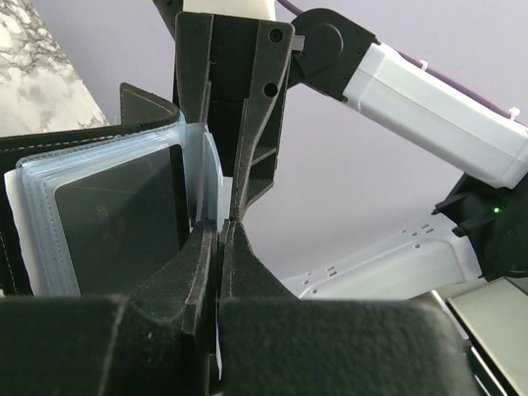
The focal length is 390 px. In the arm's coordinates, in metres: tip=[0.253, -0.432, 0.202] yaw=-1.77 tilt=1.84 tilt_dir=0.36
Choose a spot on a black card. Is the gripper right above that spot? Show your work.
Black card: at (123, 213)
Spot straight below the gripper: (151, 264)
Gap right in the image ≈ -0.024 m
Gap up in the image ≈ -0.001 m
Image right, in the arm's axes = (cos(yaw), sin(yaw)) = (cos(-1.77), sin(-1.77)) = (-0.198, -0.980)
Image up, in the arm's axes = (-sin(yaw), cos(yaw)) = (0.980, -0.198)
Move = gap right × image right + gap up × image up = -0.024 × (-0.198, -0.980) + (-0.001) × (0.980, -0.198) = (0.004, 0.024) m
Goal = tip + move = (0.253, -0.432) + (0.004, 0.024) = (0.257, -0.408) m
Distance to move = √(0.004² + 0.024²) = 0.024 m
Lined up (within 0.02 m)? 0.024 ≥ 0.02, so no
